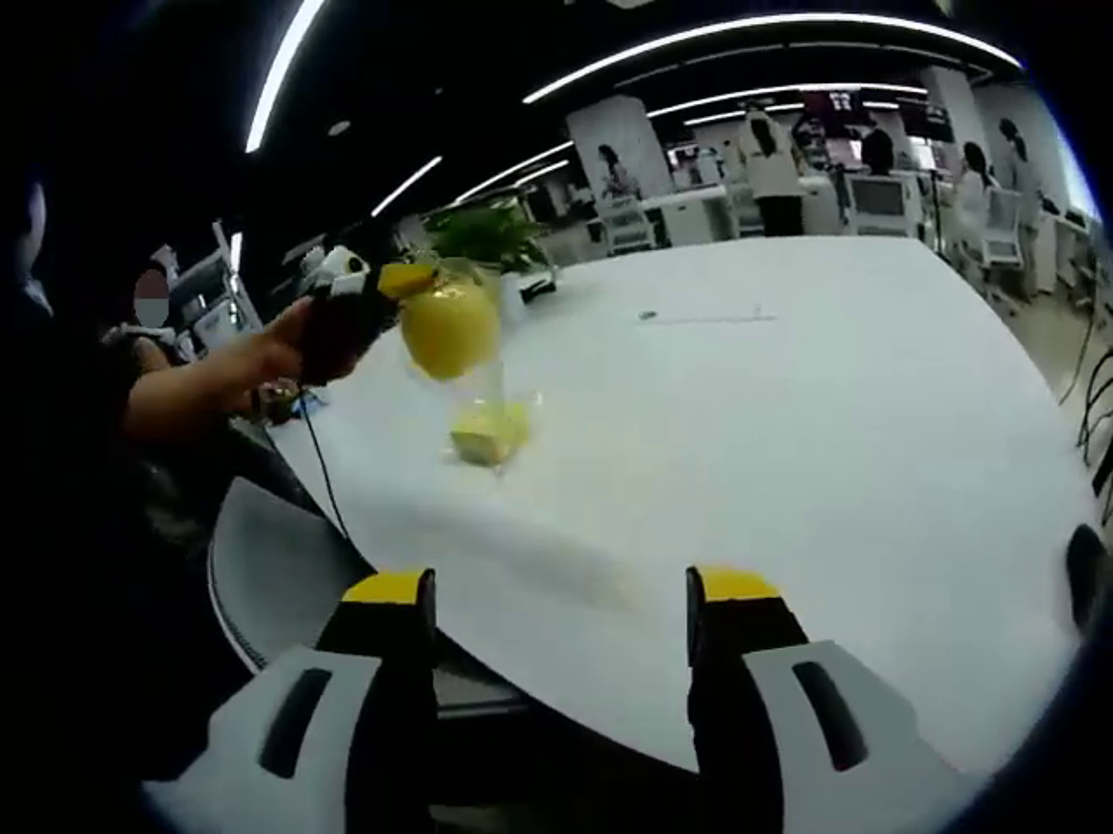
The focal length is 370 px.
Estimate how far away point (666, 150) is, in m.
4.400
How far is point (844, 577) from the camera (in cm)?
17.4
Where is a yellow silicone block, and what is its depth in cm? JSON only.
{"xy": [489, 433], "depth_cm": 42.5}
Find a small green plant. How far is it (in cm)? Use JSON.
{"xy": [484, 233], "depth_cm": 80.9}
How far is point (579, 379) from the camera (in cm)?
54.4
